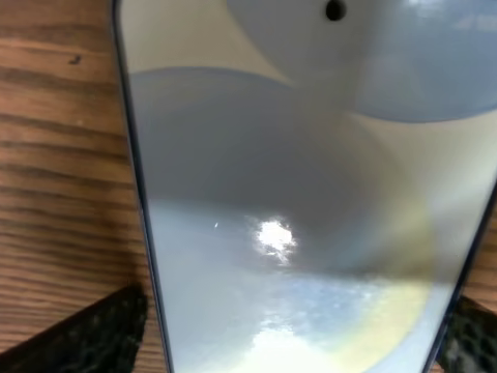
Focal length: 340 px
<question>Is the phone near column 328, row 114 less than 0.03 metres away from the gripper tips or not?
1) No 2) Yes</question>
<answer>1)</answer>
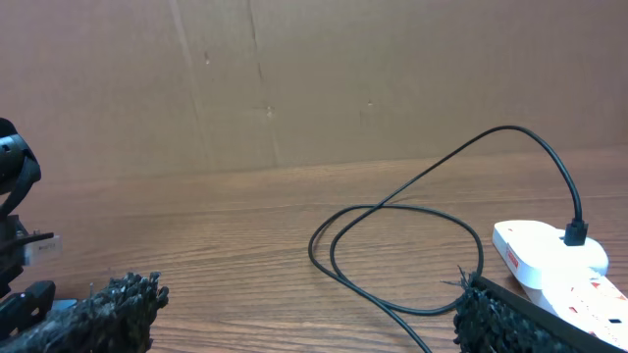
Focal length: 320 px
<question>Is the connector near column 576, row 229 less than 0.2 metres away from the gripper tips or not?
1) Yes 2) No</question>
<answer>2)</answer>
